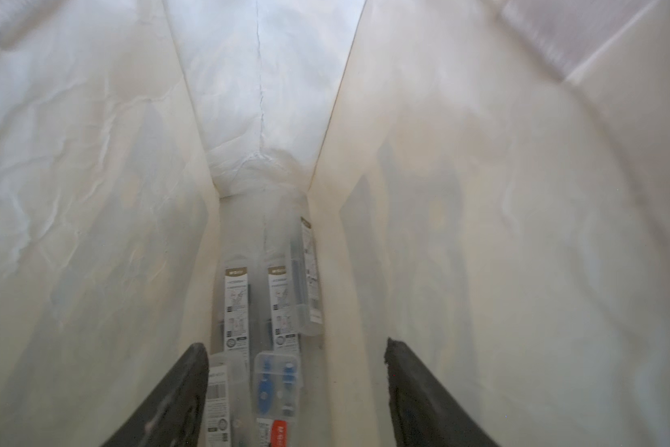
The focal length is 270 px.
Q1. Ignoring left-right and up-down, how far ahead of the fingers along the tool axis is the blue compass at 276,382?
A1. Approximately 3.6 in.

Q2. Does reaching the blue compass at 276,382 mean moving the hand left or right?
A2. Looks like left.

